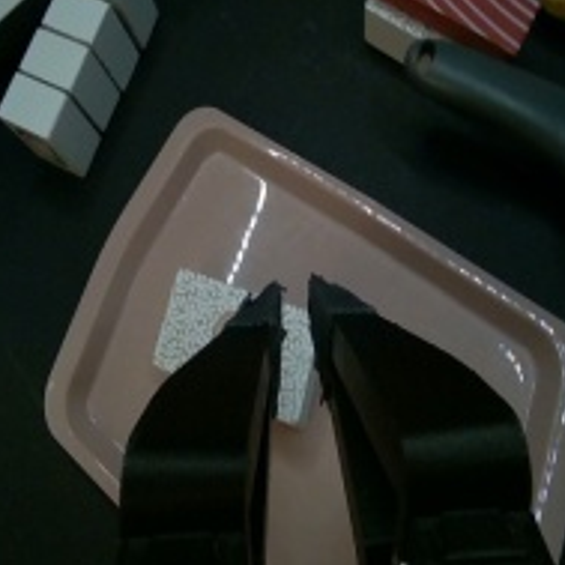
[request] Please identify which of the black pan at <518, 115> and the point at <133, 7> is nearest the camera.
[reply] The black pan at <518, 115>, it seems.
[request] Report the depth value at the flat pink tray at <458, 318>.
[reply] Close to 21.1 cm.
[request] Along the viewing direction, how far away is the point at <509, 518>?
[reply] 7.3 cm from the camera.
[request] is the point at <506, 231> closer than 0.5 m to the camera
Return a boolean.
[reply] true
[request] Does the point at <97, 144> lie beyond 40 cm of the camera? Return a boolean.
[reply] false
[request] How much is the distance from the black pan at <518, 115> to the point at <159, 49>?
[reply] I'd say 20.2 cm.
